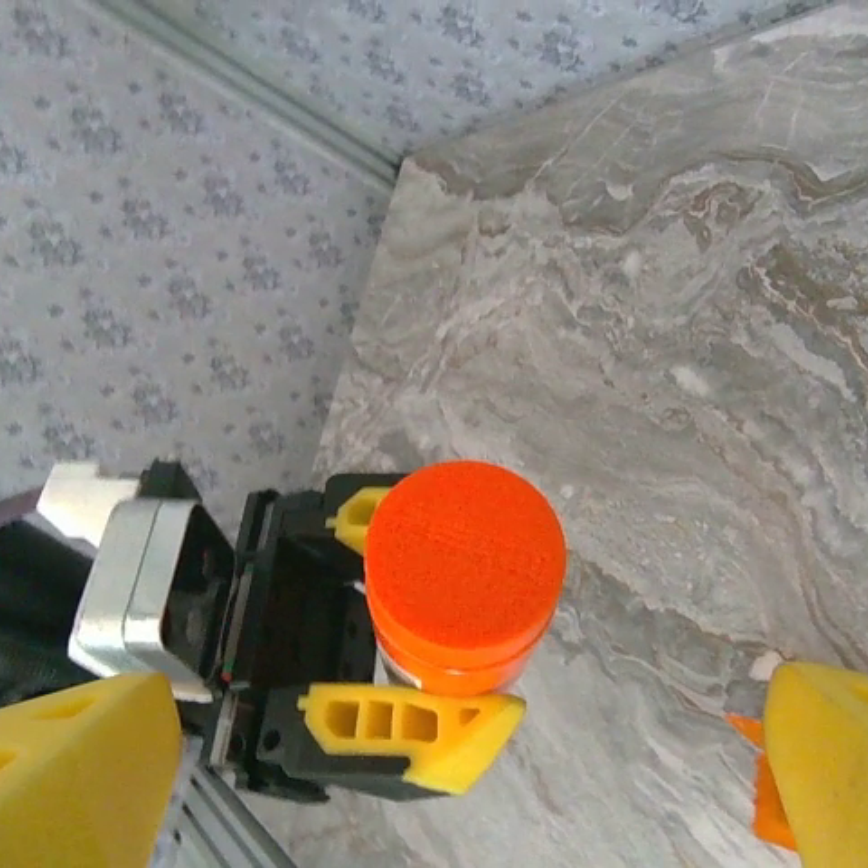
Would the orange cap make it through a 100mm-wide passage? Return a boolean. Answer: True
How far is the orange cap from me, looking through this camera in mm? No need to be exact. Answer: 176mm.
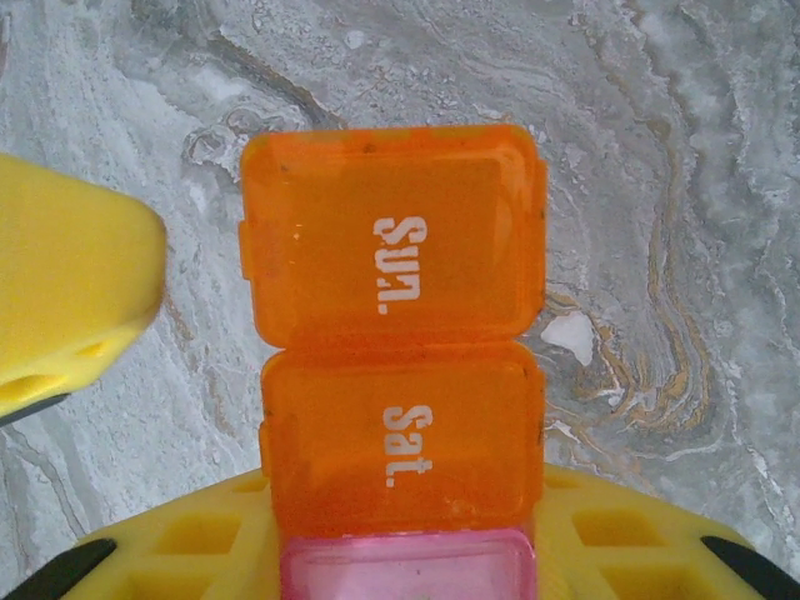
Would the white fleck seen at (570,331) make it through a 29mm-wide passage? Return a boolean. Answer: True
How far is the white fleck seen at (570,331) from me, looking through this camera in mm? No need to be exact. Answer: 196mm.
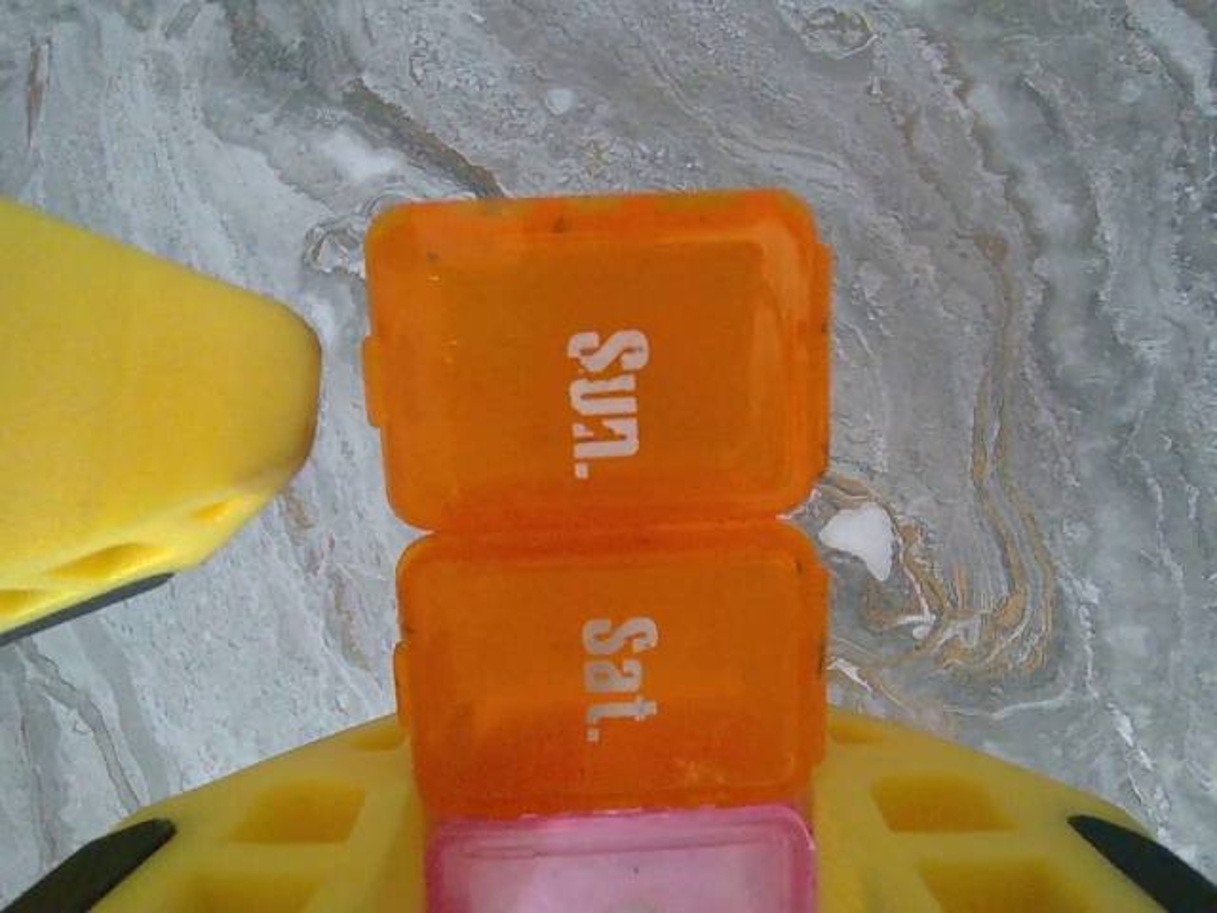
How far is the white fleck seen at (860,531) from me, looking through this camera in mm? No need to be exact. Answer: 210mm.
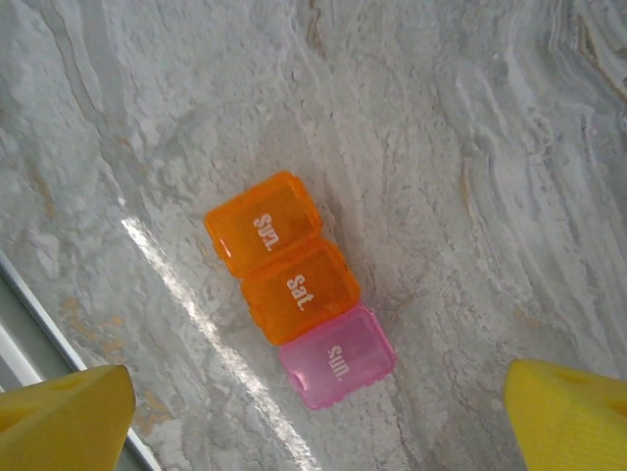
How far is the weekly pill organizer from me, looking through this camera in mm? No need to be exact. Answer: 143mm.
